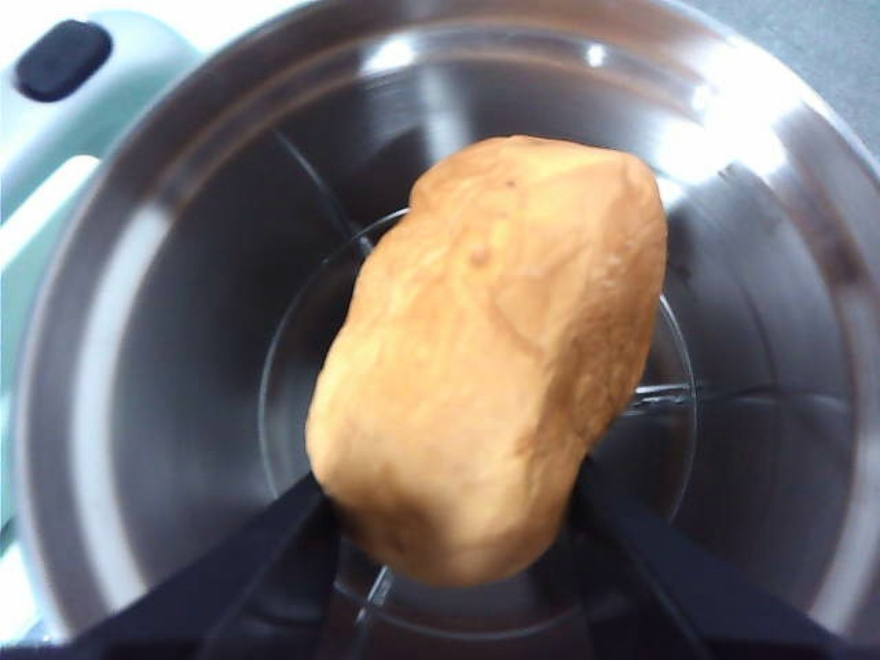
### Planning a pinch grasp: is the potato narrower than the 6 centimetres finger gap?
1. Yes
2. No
1

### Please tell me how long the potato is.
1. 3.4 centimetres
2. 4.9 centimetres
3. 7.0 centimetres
3

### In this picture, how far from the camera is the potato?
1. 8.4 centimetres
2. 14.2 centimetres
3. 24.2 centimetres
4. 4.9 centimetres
1

